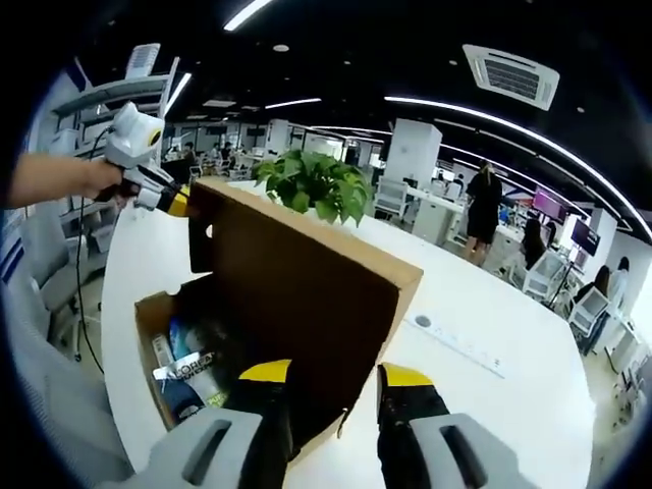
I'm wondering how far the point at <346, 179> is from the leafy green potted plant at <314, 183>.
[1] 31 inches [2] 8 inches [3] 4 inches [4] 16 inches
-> 3
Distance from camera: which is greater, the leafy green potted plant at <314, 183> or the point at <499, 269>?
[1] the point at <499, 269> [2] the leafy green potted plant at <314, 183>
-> 1
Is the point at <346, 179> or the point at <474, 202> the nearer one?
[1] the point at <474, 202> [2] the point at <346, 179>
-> 2
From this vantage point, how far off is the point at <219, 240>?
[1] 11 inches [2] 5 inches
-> 1
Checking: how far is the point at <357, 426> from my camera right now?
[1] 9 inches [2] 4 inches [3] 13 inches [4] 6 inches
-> 1
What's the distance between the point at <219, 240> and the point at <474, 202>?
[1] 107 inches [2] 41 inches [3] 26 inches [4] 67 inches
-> 1
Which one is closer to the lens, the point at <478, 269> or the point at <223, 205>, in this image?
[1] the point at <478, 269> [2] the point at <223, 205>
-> 2
